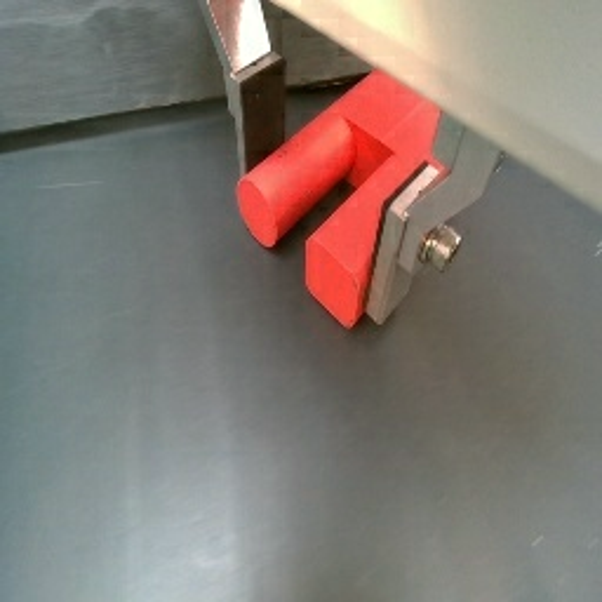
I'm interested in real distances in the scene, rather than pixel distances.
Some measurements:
est. distance the spot at pixel (497, 102) to the spot at pixel (194, 353): 11 centimetres
depth at the spot at pixel (356, 276): 13 centimetres
the spot at pixel (52, 71) depth value: 18 centimetres
